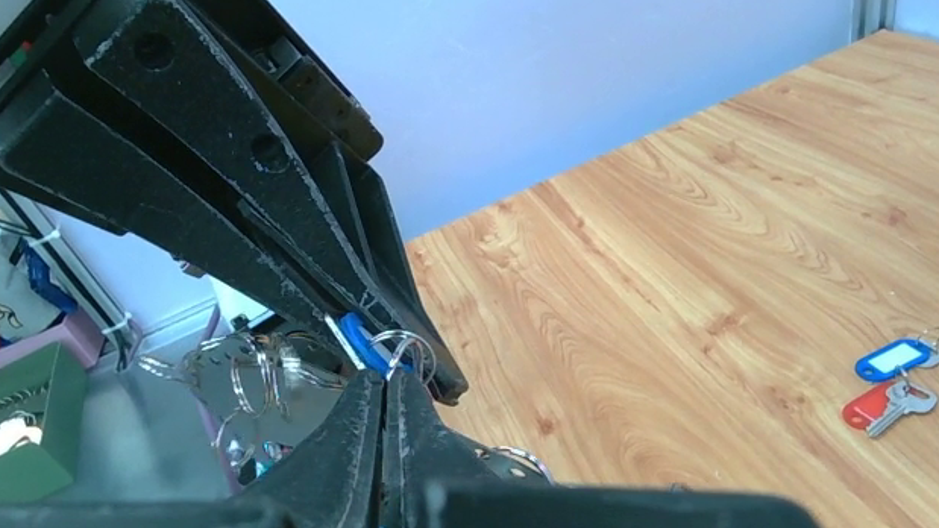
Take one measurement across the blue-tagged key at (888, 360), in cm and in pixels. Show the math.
Real size ≈ 5.6 cm
Edges: (856, 371), (938, 345)
Apparent size = √((938 − 856)² + (371 − 345)²) = 86 px
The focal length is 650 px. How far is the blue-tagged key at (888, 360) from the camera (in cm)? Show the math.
Depth = focal length × real size ÷ apparent size = 650 × 5.6 ÷ 86 = 42.3 cm
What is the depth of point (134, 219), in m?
0.15
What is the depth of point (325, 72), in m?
0.18
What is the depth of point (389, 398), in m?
0.12
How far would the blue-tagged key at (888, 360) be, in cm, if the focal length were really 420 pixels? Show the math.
Depth = focal length × real size ÷ apparent size = 420 × 5.6 ÷ 86 = 27.3 cm
